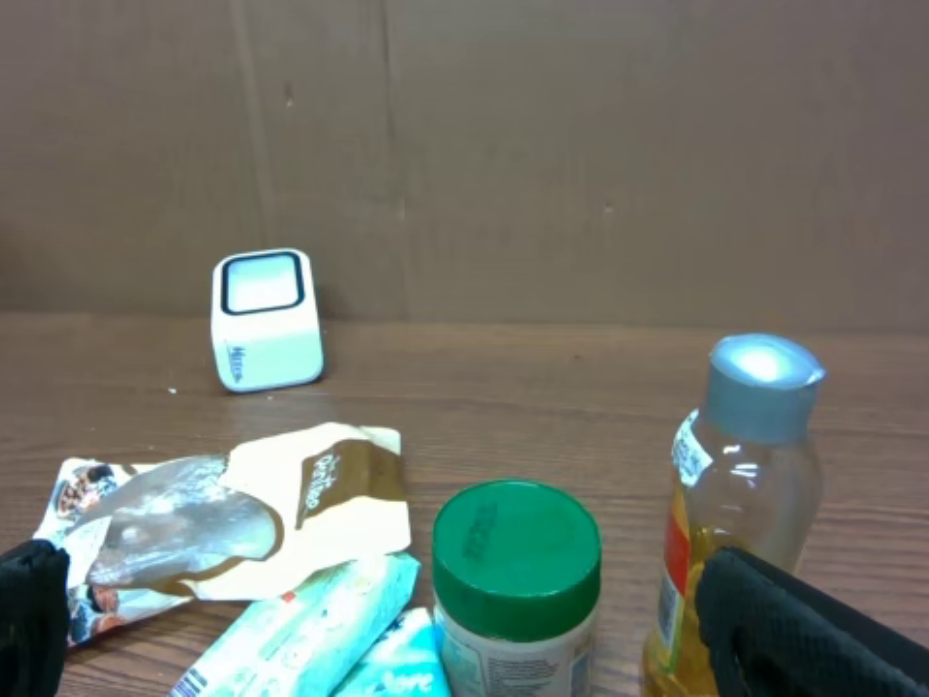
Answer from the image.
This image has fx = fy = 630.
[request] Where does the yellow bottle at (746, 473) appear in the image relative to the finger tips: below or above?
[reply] above
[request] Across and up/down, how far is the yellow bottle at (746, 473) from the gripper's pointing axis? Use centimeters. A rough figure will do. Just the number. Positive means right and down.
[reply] 11, 5
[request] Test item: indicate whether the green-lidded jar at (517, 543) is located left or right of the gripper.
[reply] right
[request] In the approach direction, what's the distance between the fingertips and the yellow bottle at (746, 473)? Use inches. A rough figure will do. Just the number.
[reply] 4
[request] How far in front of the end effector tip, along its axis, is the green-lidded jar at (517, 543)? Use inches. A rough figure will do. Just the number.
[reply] 5
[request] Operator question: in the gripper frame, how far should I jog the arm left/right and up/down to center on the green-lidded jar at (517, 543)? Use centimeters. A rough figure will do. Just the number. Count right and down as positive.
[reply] 4, 10
